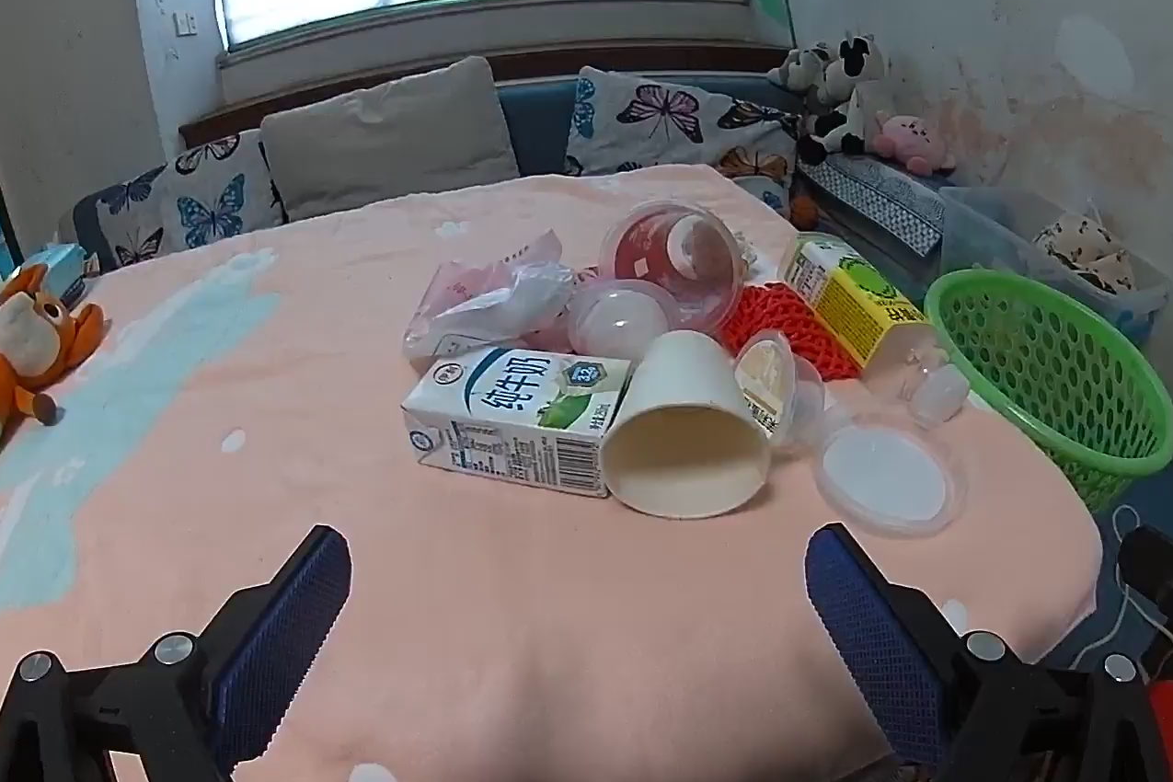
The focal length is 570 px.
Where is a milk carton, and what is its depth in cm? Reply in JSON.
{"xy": [520, 415], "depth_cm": 26.4}
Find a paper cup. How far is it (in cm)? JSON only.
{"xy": [684, 449], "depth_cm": 25.6}
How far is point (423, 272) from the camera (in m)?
0.51
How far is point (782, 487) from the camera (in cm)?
27.0
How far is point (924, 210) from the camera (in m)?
0.99
